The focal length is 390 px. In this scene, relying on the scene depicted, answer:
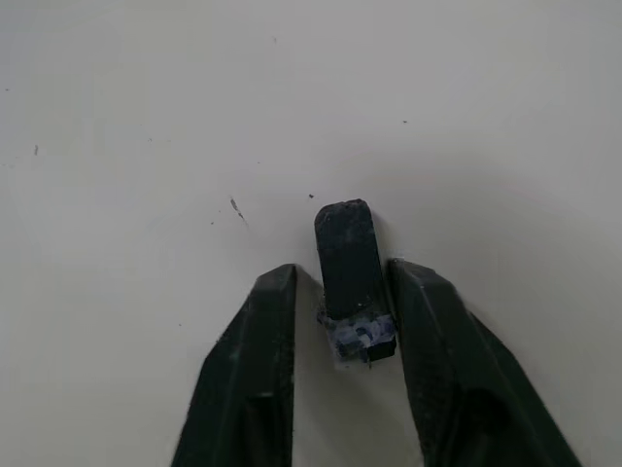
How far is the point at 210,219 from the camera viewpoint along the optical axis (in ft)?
0.371

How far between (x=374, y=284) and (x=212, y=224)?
5.1 cm

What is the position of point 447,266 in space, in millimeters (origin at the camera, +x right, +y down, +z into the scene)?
(39, 9, 106)

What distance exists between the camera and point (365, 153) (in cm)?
11.4

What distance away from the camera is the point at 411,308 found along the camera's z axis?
8.0 cm

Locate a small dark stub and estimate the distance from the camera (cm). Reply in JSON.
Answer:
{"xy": [346, 256], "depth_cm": 9.3}

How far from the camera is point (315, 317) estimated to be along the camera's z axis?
0.349ft

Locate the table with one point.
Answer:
(147, 145)

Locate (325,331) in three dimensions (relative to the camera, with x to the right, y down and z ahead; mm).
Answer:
(5, 27, 105)

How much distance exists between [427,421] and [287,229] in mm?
62

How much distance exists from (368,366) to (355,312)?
21 millimetres

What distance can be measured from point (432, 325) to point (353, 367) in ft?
0.128

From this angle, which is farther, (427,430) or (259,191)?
(259,191)

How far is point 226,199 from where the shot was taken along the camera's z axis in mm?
114

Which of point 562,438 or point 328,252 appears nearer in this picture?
point 562,438

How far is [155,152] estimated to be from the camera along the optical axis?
0.383 feet

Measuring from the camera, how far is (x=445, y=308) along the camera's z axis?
0.233ft

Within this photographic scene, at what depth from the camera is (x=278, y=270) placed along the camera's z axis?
9.3cm

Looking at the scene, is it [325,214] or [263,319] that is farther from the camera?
[325,214]
